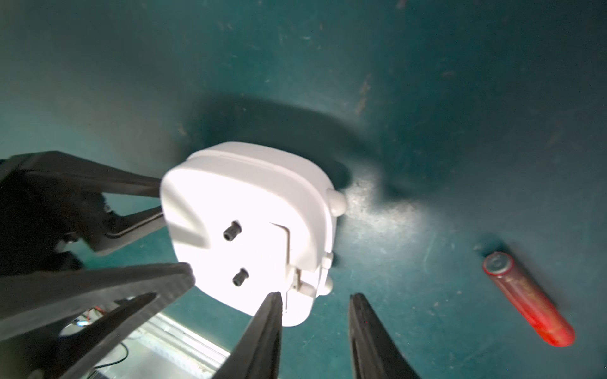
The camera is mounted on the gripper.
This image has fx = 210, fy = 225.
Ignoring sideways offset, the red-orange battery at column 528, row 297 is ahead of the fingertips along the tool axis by 0.8 centimeters.
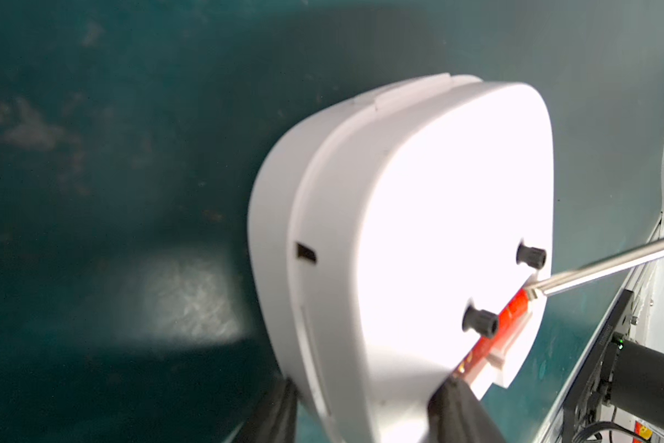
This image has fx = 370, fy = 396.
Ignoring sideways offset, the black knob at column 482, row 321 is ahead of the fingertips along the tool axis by 0.6 centimeters.
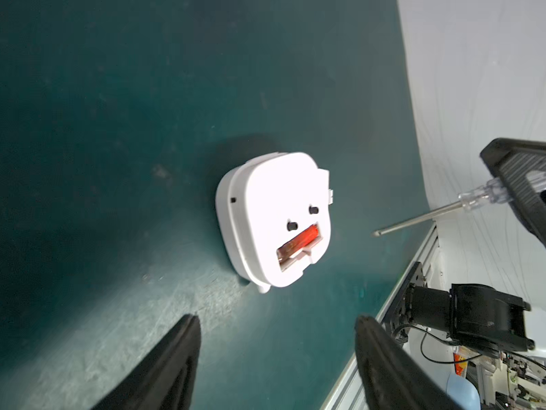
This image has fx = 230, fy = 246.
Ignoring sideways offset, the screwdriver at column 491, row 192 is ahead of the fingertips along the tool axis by 7.8 centimeters.
